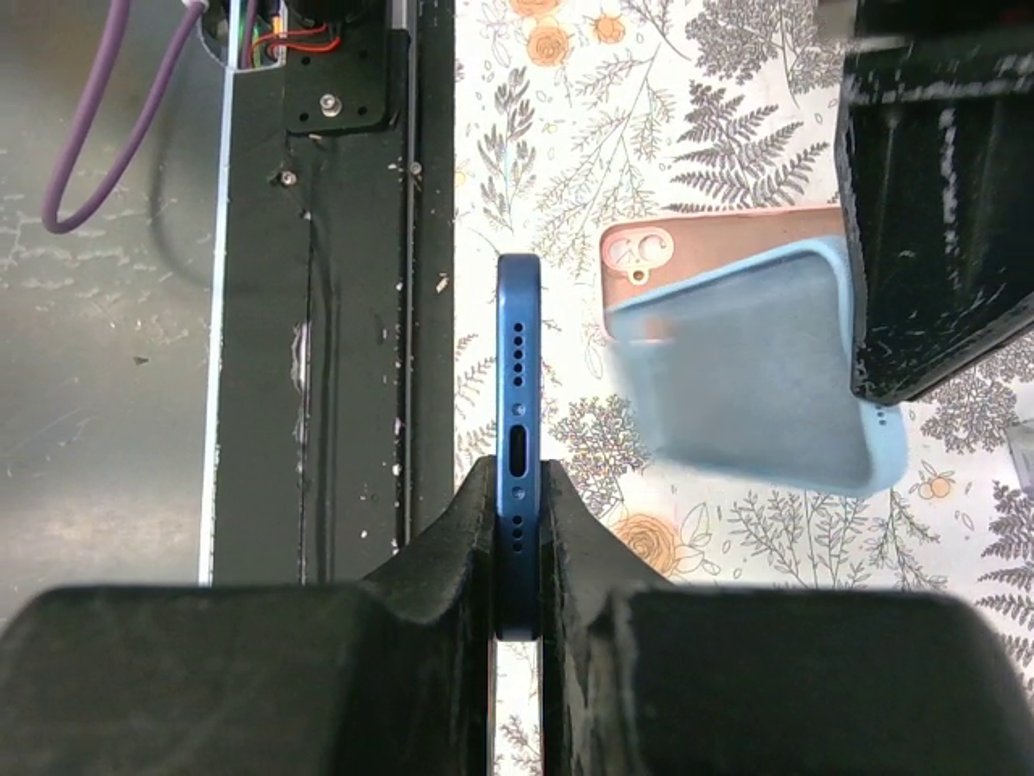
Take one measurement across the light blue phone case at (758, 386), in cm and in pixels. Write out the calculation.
Real size ≈ 7.3 cm
Opposite edges: (720, 268), (790, 485)
Size in pixels = √((790 - 720)² + (485 - 268)²) = 228 px
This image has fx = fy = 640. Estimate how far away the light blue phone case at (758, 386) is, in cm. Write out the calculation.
Depth = focal length · real size / size in pixels = 640 · 7.3 / 228 = 20.5 cm
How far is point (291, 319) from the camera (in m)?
0.40
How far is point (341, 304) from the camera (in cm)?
40.0
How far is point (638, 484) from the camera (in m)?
0.36
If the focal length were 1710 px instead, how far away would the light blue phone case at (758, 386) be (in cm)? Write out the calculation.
Depth = focal length · real size / size in pixels = 1710 · 7.3 / 228 = 54.8 cm
